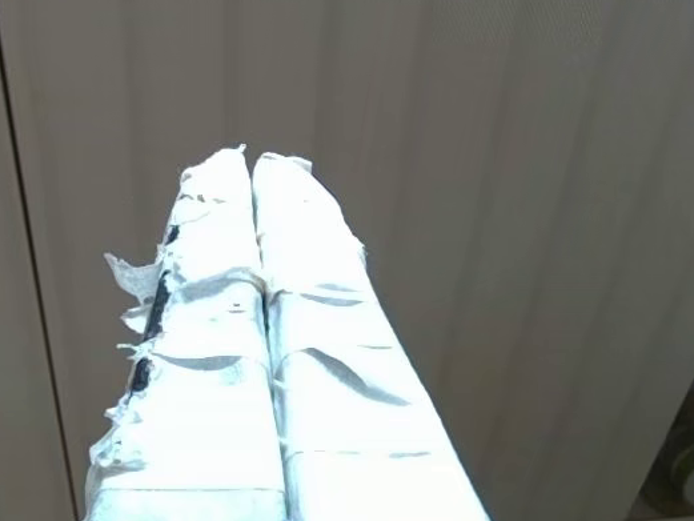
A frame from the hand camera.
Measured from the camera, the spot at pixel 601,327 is 56.3 centimeters away.
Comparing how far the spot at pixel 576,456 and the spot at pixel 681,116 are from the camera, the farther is the spot at pixel 576,456.
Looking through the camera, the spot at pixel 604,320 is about 55.9 centimeters away.
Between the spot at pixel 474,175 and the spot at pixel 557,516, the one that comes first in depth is the spot at pixel 474,175.
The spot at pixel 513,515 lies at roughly 68.4 centimeters from the camera.
